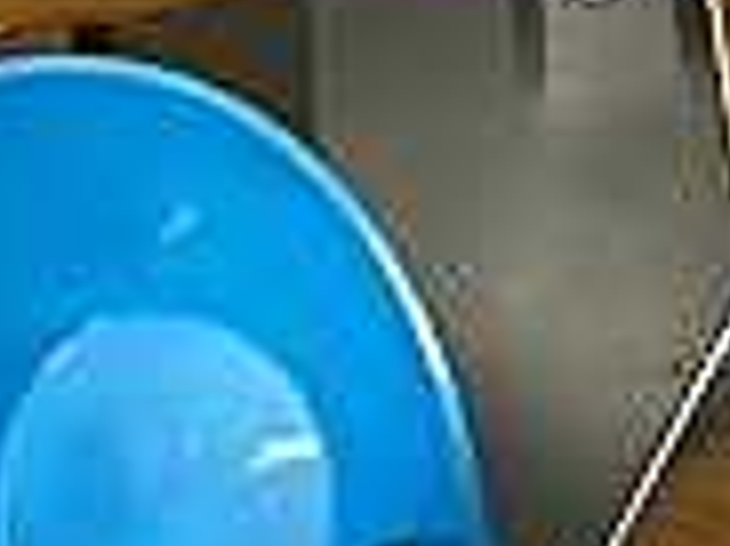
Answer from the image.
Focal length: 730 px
From the viewpoint of this photo, the spot at pixel (108, 333) is 0.20 m away.
A straight line from the bright blue bowl located at (76, 365) to the spot at pixel (501, 172) would be 0.28 m long.
The additional distance from the camera to the spot at pixel (308, 132), beyond the spot at pixel (316, 293), is 0.33 m.
From the lens, the bright blue bowl located at (76, 365) is about 0.19 m away.
